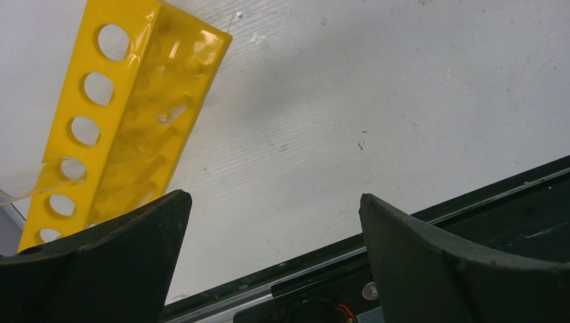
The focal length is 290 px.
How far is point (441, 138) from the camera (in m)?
0.321
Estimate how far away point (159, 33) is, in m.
0.246
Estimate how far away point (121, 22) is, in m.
0.175
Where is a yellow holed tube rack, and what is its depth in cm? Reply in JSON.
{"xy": [160, 79], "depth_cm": 26.0}
